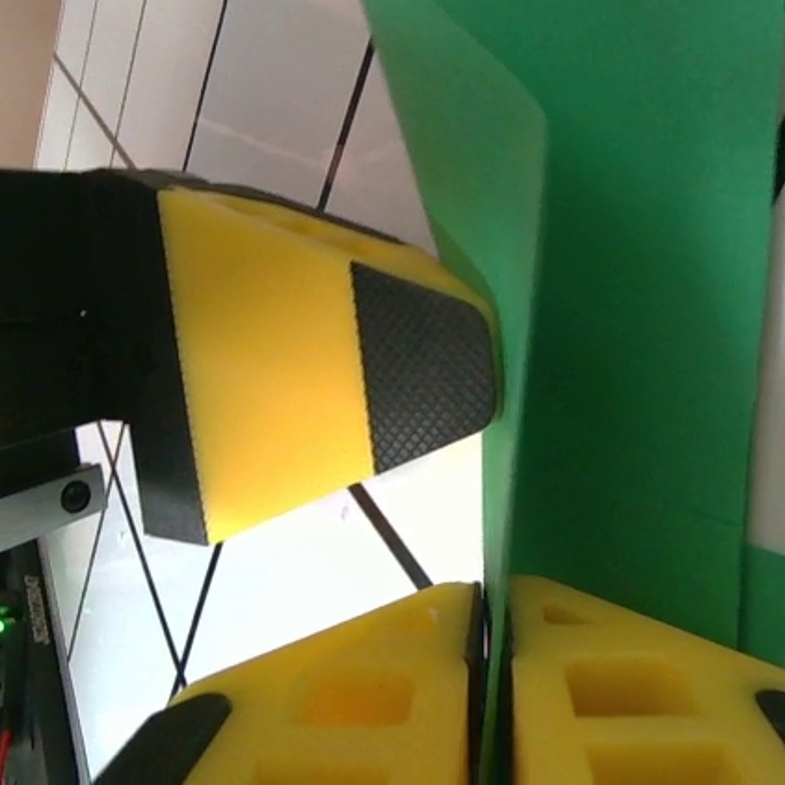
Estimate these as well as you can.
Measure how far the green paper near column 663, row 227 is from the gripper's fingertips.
2.1 inches
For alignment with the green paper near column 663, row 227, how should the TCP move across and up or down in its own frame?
right: 0.8 inches, then up: 1.8 inches
